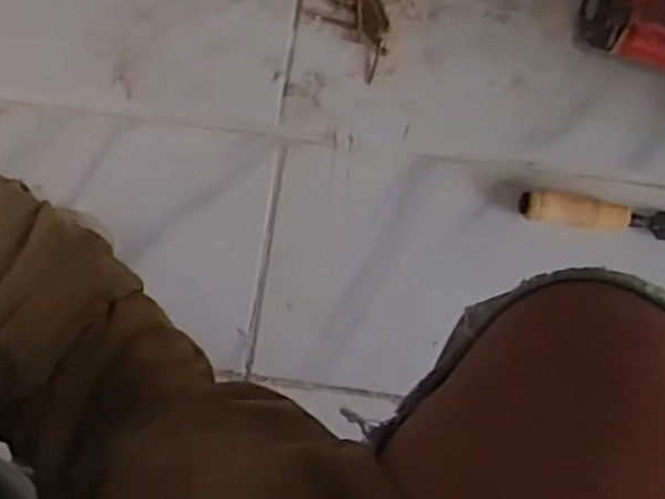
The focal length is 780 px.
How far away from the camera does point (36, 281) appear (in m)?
0.336

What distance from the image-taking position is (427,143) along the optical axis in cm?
61.4

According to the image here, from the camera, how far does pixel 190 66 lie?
62.8 centimetres

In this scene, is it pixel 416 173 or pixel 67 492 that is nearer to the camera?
pixel 67 492

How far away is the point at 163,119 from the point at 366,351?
246mm

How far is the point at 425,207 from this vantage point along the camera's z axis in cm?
62.1

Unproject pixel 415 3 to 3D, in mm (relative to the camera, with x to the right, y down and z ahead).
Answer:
(67, -198, 631)

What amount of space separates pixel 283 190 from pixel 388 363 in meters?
0.162

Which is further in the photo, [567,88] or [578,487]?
[567,88]

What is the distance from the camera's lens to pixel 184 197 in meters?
0.635

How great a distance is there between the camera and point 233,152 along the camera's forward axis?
2.083ft

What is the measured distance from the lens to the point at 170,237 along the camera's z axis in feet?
2.073

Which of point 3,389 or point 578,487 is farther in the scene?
point 3,389

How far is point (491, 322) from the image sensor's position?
0.280m

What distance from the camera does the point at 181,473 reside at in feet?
0.931

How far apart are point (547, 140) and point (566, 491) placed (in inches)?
16.84

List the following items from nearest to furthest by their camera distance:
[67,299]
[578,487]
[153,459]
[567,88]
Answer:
[578,487] < [153,459] < [67,299] < [567,88]

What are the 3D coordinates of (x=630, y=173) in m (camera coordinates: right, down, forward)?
(0.237, -0.060, 0.615)

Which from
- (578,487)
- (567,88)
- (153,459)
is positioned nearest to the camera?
(578,487)

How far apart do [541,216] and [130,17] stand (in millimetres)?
366

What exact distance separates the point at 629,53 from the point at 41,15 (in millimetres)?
473

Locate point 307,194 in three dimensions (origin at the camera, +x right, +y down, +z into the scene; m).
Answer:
(-0.020, -0.045, 0.633)

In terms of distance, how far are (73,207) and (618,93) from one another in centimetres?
44.7
